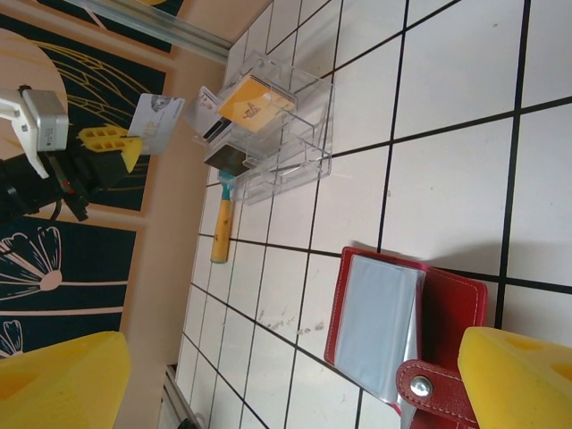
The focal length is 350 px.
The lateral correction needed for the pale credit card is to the left.
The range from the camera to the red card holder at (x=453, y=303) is 221 mm.
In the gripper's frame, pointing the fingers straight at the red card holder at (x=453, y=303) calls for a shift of 103 mm right and 74 mm down.
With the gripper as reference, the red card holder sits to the right.
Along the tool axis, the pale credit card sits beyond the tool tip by 332 mm.
